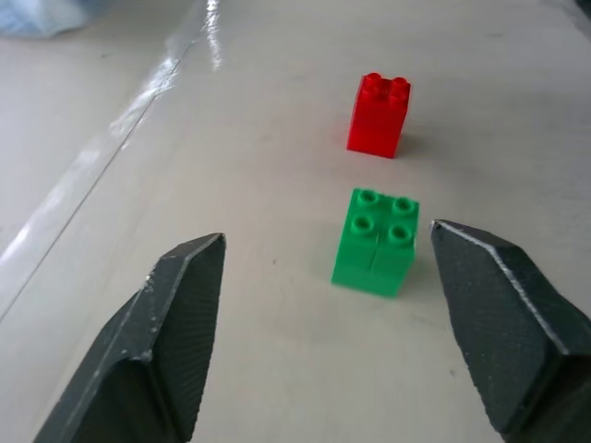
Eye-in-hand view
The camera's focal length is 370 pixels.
Is pixel (386, 263) nearer to the camera than pixel (578, 254), or the other way round?
Answer:
pixel (386, 263)
Can you tell me whether the green cube or pixel (141, 87) is closer to the camera?
Answer:
green cube
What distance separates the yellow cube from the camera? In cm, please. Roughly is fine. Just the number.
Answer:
yellow cube not visible
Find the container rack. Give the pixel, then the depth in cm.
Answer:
no container rack in this image
Point to the red cube.
Answer:
(379, 115)
